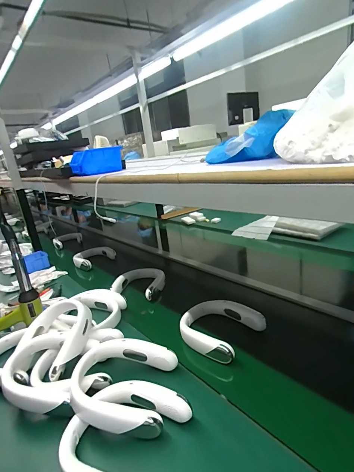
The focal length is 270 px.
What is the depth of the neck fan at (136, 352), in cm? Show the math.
Edges: (70, 398), (163, 420)
Actual span: about 20.3 cm
Span in pixels = sqrt((163 - 70)^2 + (420 - 398)^2) = 96 px
Distance from the camera = focal length * actual span / span in pixels = 270 * 20.3 / 96 = 57.1 cm
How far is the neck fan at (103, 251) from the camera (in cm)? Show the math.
Edges: (75, 266), (113, 249)
Actual span: about 22.3 cm
Span in pixels = sqrt((113 - 75)^2 + (266 - 249)^2) = 42 px
Distance from the camera = focal length * actual span / span in pixels = 270 * 22.3 / 42 = 143.4 cm
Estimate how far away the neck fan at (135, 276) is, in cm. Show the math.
Edges: (116, 278), (162, 290)
Actual span: about 19.3 cm
Span in pixels = sqrt((162 - 116)^2 + (290 - 278)^2) = 48 px
Distance from the camera = focal length * actual span / span in pixels = 270 * 19.3 / 48 = 108.6 cm
